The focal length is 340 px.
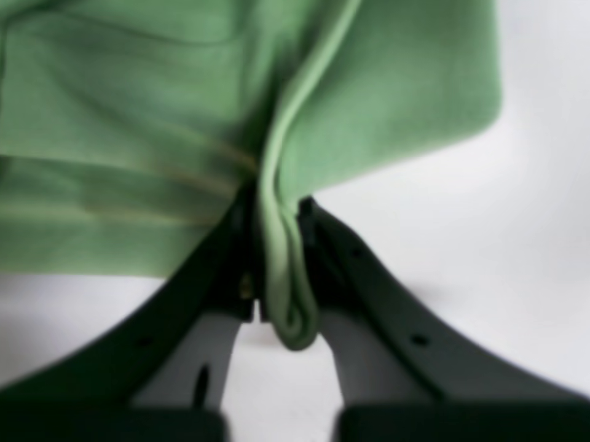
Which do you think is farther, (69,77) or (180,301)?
(69,77)

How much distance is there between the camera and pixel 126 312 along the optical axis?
5.38 inches

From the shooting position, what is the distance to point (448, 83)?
0.100 m

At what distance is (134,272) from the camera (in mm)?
126

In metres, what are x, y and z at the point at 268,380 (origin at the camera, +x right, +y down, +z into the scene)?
(-0.012, 0.070, 0.147)

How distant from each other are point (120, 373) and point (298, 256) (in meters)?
0.055

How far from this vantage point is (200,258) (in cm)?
8.1

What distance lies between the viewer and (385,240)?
12.4 cm

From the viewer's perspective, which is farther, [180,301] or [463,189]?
[463,189]

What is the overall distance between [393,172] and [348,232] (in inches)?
1.29

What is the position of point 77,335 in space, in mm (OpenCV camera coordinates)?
(-96, 51, 145)

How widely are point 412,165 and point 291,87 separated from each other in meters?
0.046

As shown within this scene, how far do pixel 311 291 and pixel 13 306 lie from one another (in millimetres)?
138

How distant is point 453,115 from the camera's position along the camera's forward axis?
10.3cm

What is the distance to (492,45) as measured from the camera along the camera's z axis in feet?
0.328

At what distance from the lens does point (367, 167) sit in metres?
0.109

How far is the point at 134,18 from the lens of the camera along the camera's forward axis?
3.75 inches

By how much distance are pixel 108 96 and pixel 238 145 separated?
0.043m

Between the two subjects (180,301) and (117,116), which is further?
(117,116)

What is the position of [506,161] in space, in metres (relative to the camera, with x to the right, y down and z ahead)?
(0.069, -0.020, 0.112)
